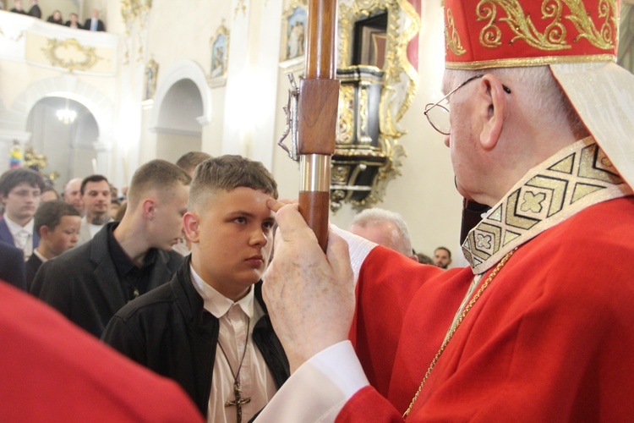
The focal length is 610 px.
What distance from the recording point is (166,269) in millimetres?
3014

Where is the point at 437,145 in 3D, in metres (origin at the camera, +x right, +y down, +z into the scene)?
(1.17, -0.64, 5.95)

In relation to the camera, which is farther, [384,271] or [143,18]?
[143,18]

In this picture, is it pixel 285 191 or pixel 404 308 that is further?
pixel 285 191

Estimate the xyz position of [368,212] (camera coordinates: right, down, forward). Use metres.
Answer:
(0.26, 0.01, 3.10)

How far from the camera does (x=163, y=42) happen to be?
12.4 meters

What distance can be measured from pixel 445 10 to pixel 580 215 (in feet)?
2.06

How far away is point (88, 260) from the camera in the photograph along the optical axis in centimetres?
281

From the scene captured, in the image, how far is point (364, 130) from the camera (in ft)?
20.2

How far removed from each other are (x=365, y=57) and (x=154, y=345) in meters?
5.64

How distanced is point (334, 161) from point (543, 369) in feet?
17.4

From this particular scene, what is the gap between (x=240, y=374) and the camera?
1872mm

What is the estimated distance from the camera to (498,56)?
4.10ft

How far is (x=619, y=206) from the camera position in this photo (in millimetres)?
1083

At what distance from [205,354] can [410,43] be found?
4958 mm

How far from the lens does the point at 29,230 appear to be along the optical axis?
498 centimetres

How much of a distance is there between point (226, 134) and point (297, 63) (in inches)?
83.2

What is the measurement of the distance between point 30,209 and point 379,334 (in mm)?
4067

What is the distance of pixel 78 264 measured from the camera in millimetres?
2758

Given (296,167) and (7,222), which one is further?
(296,167)

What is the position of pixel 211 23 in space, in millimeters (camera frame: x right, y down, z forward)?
(-1822, -3257, 10625)

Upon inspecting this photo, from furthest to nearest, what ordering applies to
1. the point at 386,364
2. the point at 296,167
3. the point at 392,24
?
the point at 296,167
the point at 392,24
the point at 386,364

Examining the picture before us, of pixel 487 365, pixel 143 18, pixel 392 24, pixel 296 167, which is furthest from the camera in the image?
pixel 143 18
